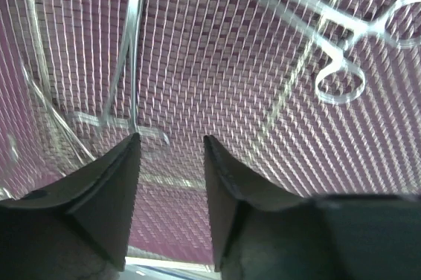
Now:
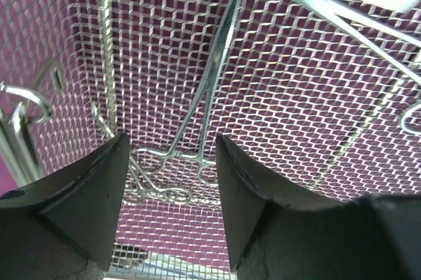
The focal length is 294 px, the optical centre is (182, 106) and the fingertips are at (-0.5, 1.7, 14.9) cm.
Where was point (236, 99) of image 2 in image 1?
[160, 60]
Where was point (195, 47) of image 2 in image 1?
[113, 3]
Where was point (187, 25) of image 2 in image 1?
out of view
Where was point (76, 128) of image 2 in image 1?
[6, 90]
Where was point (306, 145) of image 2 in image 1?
[235, 115]
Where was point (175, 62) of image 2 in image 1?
[97, 20]
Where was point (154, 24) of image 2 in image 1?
out of view
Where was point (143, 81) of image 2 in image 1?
[69, 38]
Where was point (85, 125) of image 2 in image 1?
[16, 86]
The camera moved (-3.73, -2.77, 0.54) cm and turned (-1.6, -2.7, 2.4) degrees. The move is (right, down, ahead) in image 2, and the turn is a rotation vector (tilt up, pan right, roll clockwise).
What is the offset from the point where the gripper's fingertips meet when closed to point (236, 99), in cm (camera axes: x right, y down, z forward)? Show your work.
Same point in image 1: (160, 60)
Lens distortion: small
Corrected for the turn = (160, 60) rotated by (1.6, 2.7, -2.4) degrees = (172, 52)
Parallax in x = 172 - 236 = -64 px
Pixels from centre = 172 - 182 = -10 px
Depth = (focal length * move right - pixels from centre * move ahead) / parallax = (294 * (-3.73) - (-10) * 0.54) / (-64) = (-1096.62 - (-5.4)) / (-64) = -1091.22 / (-64) = 17.1 cm
Right of the camera = (x - centre x) * depth / focal length = (236 - 182) * 17.1 / 294 = 3.1 cm
Down from the camera = (y - centre y) * depth / focal length = (99 - 106) * 17.1 / 294 = -0.4 cm
From the fingertips = (right, down, depth) - fingertips = (3.1, -0.4, 17.1) - (-0.5, 1.7, 14.9) = (3.6, -2.1, 2.2) cm
Between the fingers? no
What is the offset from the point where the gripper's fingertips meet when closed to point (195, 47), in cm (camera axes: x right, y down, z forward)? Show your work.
Same point in image 1: (113, 3)
Lens distortion: small
Corrected for the turn = (113, 3) rotated by (1.6, 2.7, -2.4) degrees = (122, -2)
Parallax in x = 122 - 195 = -73 px
Pixels from centre = 122 - 182 = -60 px
Depth = (focal length * move right - pixels from centre * move ahead) / parallax = (294 * (-3.73) - (-60) * 0.54) / (-73) = (-1096.62 - (-32.4)) / (-73) = -1064.22 / (-73) = 14.6 cm
Right of the camera = (x - centre x) * depth / focal length = (195 - 182) * 14.6 / 294 = 0.6 cm
Down from the camera = (y - centre y) * depth / focal length = (47 - 106) * 14.6 / 294 = -2.9 cm
From the fingertips = (right, down, depth) - fingertips = (0.6, -2.9, 14.6) - (-0.5, 1.7, 14.9) = (1.1, -4.6, -0.3) cm
Between the fingers? no
